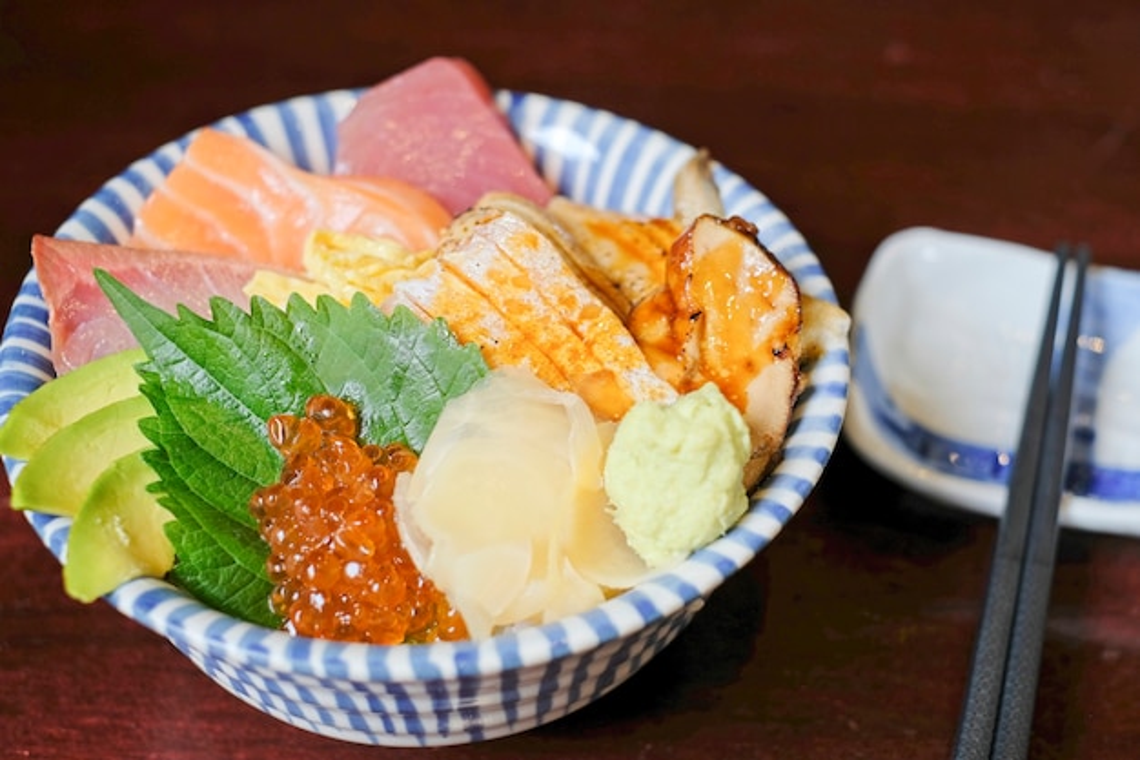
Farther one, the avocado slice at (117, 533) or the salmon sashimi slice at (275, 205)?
salmon sashimi slice
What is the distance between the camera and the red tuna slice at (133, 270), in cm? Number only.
34.1
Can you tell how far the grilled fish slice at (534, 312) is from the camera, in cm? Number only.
31.6
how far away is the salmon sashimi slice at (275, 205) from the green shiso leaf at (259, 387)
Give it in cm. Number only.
7.2
